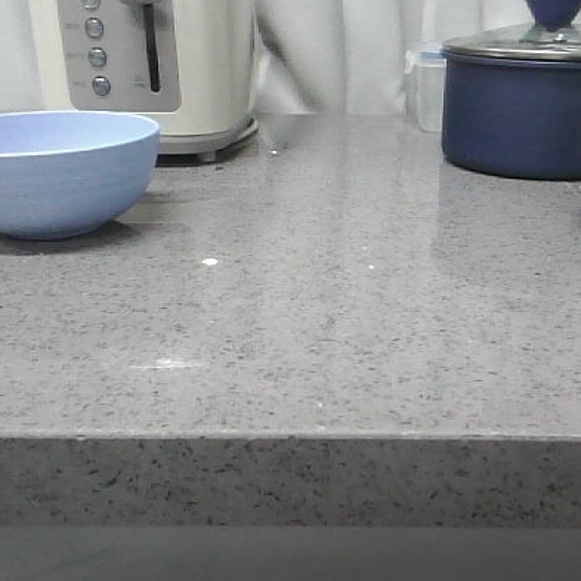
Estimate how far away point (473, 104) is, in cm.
54.8
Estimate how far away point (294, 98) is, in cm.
88.7
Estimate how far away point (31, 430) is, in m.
0.245
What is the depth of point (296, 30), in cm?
83.0
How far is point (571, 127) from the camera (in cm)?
52.8
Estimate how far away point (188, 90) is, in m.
0.557
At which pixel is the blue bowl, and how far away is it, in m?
(31, 175), 0.371 m
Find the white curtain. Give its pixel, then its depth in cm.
(330, 37), 83.7 cm
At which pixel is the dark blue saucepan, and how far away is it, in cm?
(509, 119), 53.3 cm
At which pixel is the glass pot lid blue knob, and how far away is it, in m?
(558, 3), 0.551 m
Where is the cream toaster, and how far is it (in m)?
(169, 46), 0.543 m
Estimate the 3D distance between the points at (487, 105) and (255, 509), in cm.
38.7
